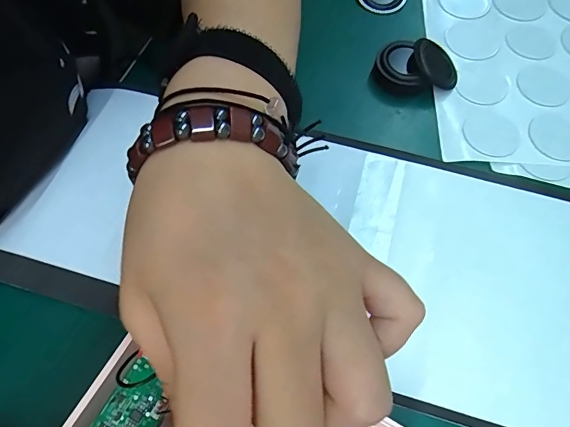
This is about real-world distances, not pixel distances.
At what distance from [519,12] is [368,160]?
16.7 cm

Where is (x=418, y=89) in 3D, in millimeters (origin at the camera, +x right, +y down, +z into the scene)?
(87, -81, 266)

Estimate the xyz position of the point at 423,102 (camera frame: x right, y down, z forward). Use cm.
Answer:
(9.0, -7.2, 26.9)

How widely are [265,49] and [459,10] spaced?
0.194 m

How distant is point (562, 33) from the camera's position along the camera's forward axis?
0.930 ft

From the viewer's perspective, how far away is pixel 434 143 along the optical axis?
0.254 metres

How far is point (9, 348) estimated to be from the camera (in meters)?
0.224

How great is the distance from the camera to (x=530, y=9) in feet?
0.967

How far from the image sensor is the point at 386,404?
0.118 m

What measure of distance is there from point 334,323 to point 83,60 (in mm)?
243

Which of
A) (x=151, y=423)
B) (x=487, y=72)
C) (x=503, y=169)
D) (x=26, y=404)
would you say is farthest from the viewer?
(x=487, y=72)

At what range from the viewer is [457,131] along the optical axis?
0.255 m

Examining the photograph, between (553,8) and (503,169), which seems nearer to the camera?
(503,169)

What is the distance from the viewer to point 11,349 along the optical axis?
224 mm

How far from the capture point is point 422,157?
25.0 centimetres

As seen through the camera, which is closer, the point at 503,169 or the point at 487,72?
the point at 503,169

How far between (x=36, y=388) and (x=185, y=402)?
16.6 cm

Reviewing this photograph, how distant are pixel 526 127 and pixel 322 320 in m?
0.212

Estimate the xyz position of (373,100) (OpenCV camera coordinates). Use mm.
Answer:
(59, -75, 275)

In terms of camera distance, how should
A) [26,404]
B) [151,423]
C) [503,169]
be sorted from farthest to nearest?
[503,169]
[26,404]
[151,423]

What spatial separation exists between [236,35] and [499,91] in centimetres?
18.5

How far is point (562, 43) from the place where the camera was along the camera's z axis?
280 mm

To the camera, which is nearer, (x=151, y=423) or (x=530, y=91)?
(x=151, y=423)
